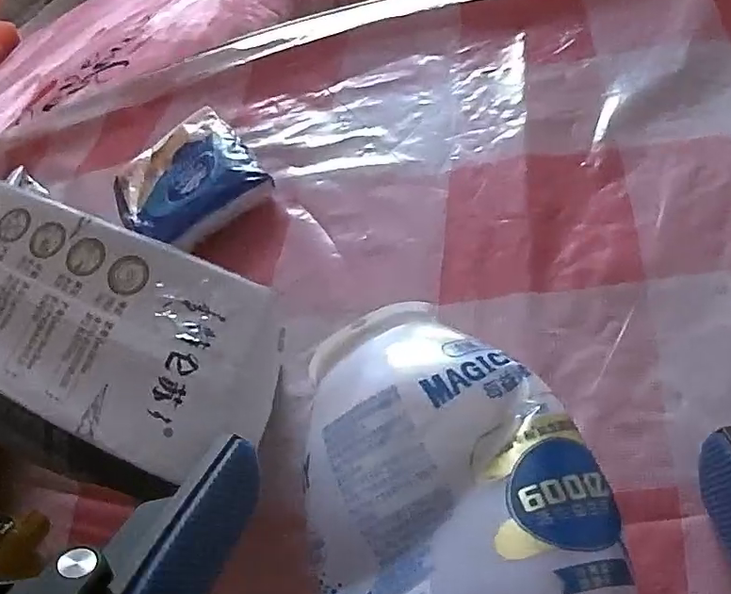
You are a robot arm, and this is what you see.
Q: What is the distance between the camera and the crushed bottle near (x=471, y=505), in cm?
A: I'd say 9.6 cm.
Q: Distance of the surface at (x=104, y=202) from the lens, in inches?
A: Looks like 10.5 in.
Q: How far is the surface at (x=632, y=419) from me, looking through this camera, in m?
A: Around 0.117 m.
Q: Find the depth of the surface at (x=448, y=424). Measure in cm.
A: About 10.7 cm from the camera.
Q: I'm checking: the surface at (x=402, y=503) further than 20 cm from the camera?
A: nope
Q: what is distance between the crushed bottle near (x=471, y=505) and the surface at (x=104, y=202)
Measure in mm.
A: I get 241 mm.
